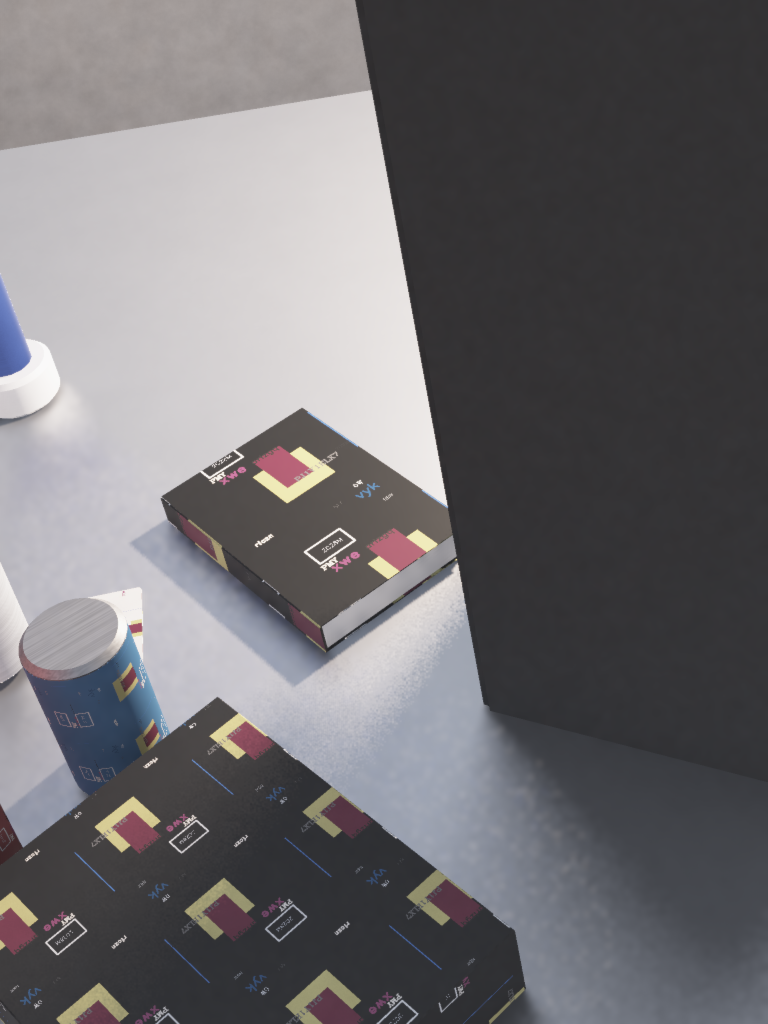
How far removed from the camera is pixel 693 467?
2.657 ft

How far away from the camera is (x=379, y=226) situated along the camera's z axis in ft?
4.796

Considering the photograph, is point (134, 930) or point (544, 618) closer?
point (134, 930)

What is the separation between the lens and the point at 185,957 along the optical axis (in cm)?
86.0

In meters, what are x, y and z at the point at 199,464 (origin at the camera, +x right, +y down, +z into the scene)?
(-0.142, -0.037, 1.254)

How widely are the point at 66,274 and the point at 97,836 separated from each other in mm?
699

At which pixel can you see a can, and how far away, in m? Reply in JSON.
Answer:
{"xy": [92, 688], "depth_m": 0.949}

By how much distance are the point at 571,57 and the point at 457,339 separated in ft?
0.584

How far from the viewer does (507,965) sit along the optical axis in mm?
852

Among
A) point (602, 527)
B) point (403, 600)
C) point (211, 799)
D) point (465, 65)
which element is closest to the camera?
point (465, 65)

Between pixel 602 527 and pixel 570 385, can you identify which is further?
pixel 602 527

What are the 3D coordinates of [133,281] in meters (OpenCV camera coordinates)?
(-0.225, -0.207, 1.460)

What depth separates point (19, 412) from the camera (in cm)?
132.9

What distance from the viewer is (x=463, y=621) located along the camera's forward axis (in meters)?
1.087

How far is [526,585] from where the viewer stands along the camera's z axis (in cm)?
92.8

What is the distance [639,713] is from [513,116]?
39.4 centimetres

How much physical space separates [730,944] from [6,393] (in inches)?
28.93

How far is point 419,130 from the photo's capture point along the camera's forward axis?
74.3cm
